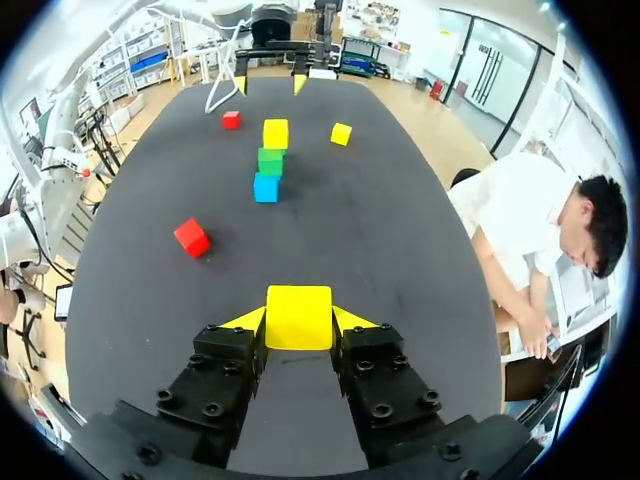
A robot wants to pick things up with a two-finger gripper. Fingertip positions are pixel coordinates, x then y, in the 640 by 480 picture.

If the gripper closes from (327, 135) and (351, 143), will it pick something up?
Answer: Yes

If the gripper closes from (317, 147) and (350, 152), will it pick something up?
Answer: No

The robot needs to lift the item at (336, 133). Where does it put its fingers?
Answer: [[325, 134], [354, 138]]

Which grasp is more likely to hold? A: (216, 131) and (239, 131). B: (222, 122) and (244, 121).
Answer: B

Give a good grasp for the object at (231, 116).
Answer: [[218, 128], [245, 120]]

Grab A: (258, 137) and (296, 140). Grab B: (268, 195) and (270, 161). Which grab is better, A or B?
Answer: A

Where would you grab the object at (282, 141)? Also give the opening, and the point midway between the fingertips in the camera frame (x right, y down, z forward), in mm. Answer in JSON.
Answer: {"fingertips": [[253, 146], [293, 155]], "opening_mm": 58, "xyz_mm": [-44, -108, 261]}

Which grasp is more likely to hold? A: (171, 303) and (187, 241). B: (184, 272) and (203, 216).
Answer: B

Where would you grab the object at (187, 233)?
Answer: [[178, 255], [212, 229]]

